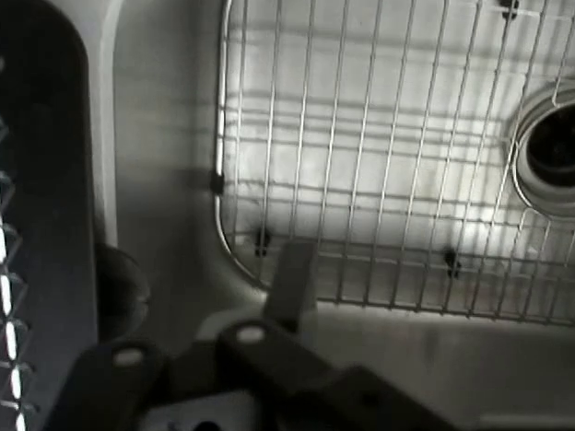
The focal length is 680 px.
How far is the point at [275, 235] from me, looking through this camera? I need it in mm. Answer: 654 mm
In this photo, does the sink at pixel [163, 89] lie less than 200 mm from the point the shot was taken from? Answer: no
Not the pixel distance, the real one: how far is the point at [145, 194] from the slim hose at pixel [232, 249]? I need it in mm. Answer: The camera can't see the slim hose from here.
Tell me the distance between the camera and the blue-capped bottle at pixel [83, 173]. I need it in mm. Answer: This photo doesn't show any blue-capped bottle.
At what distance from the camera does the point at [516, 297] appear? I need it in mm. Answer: 663 mm
